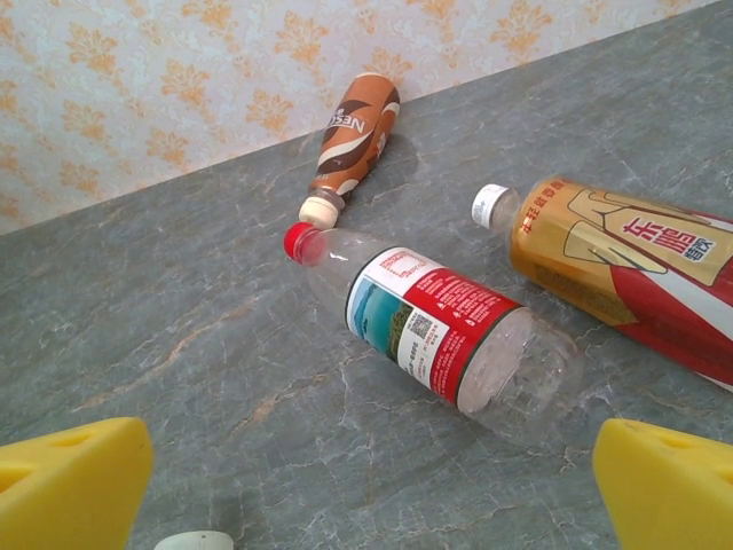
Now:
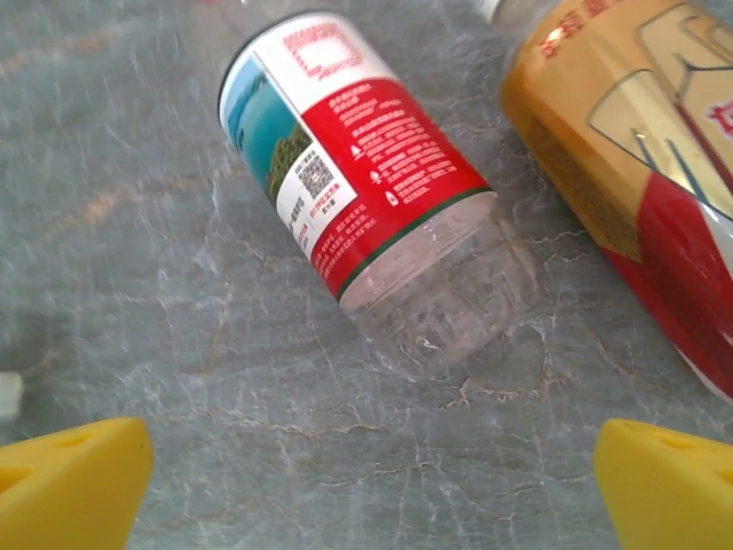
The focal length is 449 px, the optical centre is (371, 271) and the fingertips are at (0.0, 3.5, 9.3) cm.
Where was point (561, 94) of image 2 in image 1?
[543, 246]
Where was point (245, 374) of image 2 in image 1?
[399, 495]
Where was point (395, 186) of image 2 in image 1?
[470, 315]
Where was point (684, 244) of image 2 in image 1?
[649, 296]
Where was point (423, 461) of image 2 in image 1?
[559, 521]
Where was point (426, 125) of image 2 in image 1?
[474, 284]
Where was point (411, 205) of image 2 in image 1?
[482, 322]
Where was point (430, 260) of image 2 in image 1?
[504, 350]
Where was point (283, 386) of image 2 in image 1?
[431, 495]
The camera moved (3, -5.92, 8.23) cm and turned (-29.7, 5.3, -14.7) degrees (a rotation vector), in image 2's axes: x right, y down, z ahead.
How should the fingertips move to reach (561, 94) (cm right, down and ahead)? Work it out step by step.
In image 1: (543, 246)
Lens distortion: small
Corrected for the turn = (543, 246) rotated by (29.7, -5.3, 14.7) degrees = (552, 39)
Shift in y = 39 - 94 = -55 px
Pixels from centre = 39 - 271 = -232 px
Depth = (focal length * move down - pixels from centre * move ahead) / shift = (449 * (-5.92) - (-232) * 8.23) / (-55) = (-2658.08 - (-1909.36)) / (-55) = -748.72 / (-55) = 13.6 cm
Right of the camera = (x - centre x) * depth / focal length = (561 - 371) * 13.6 / 449 = 5.8 cm
Down from the camera = (y - centre y) * depth / focal length = (94 - 271) * 13.6 / 449 = -5.4 cm
From the fingertips = (right, down, depth) - fingertips = (5.8, -5.4, 13.6) - (0.0, 3.5, 9.3) = (5.8, -8.9, 4.3) cm
Between the fingers? no
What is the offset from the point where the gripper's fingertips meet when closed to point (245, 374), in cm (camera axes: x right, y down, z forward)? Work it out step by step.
In image 1: (399, 495)
Lens distortion: small
Corrected for the turn = (399, 495) rotated by (29.7, -5.3, 14.7) degrees = (333, 243)
Shift in y = 243 - 374 = -131 px
Pixels from centre = 243 - 271 = -28 px
Depth = (focal length * move down - pixels from centre * move ahead) / shift = (449 * (-5.92) - (-28) * 8.23) / (-131) = (-2658.08 - (-230.44)) / (-131) = -2427.64 / (-131) = 18.5 cm
Right of the camera = (x - centre x) * depth / focal length = (245 - 371) * 18.5 / 449 = -5.2 cm
Down from the camera = (y - centre y) * depth / focal length = (374 - 271) * 18.5 / 449 = 4.2 cm
From the fingertips = (right, down, depth) - fingertips = (-5.2, 4.2, 18.5) - (0.0, 3.5, 9.3) = (-5.2, 0.7, 9.2) cm
Between the fingers? no
